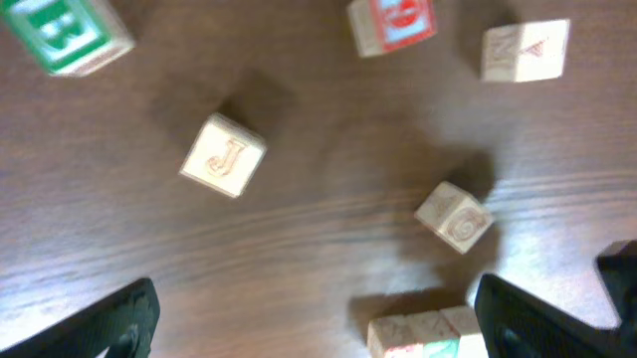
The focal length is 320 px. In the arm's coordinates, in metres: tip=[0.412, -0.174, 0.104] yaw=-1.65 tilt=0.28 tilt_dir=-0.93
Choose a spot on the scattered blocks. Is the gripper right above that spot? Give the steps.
Scattered blocks: at (453, 216)
Spot straight below the gripper: (279, 185)
Gap right in the image ≈ 0.104 m
Gap up in the image ≈ -0.016 m
Image right, in the arm's axes = (cos(yaw), sin(yaw)) = (cos(-1.65), sin(-1.65)) = (-0.079, -0.997)
Image up, in the arm's axes = (-sin(yaw), cos(yaw)) = (0.997, -0.079)
Move = gap right * image right + gap up * image up = 0.104 * (-0.079, -0.997) + (-0.016) * (0.997, -0.079) = (-0.024, -0.102) m
Goal = tip + move = (0.412, -0.174) + (-0.024, -0.102) = (0.388, -0.276) m
Distance to move = sqrt((-0.024)^2 + (-0.102)^2) = 0.105 m
Lined up (within 0.02 m)? 0.105 >= 0.02, so no
